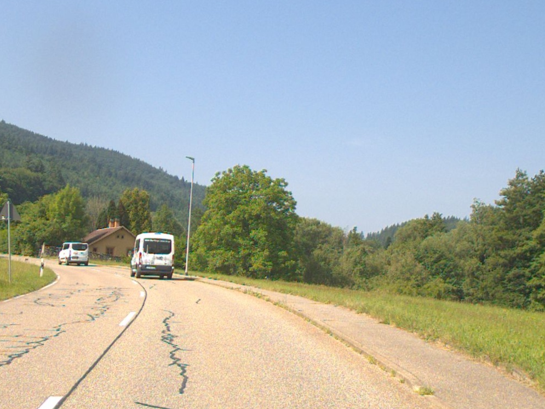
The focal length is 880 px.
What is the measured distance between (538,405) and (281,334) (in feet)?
23.5

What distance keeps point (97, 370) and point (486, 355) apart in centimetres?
527

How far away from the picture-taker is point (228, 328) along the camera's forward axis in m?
16.6

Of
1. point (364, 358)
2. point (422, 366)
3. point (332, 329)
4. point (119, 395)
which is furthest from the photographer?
point (332, 329)

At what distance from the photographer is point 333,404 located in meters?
8.65

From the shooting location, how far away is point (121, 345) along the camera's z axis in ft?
44.2

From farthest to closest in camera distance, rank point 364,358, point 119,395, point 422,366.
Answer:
1. point 364,358
2. point 422,366
3. point 119,395

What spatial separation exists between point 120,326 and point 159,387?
23.8ft

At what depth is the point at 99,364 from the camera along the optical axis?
1112 centimetres

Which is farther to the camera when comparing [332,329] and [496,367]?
[332,329]

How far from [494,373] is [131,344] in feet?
18.0

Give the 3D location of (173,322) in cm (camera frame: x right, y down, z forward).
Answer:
(-200, 227, 1771)

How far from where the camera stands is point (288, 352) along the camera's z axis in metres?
12.8

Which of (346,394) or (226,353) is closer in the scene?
(346,394)

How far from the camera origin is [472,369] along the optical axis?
11.1m

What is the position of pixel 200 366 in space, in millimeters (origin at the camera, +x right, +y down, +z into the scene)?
(-926, 1968, 11198)

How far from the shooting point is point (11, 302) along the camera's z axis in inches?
898

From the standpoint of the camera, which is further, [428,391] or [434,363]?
[434,363]

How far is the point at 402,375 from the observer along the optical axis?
413 inches

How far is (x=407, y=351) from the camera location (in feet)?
41.3

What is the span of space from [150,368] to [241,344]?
10.4ft

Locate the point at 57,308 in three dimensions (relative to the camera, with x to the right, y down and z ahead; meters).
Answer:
(-5.23, 2.41, 21.22)

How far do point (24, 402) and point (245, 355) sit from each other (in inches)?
178
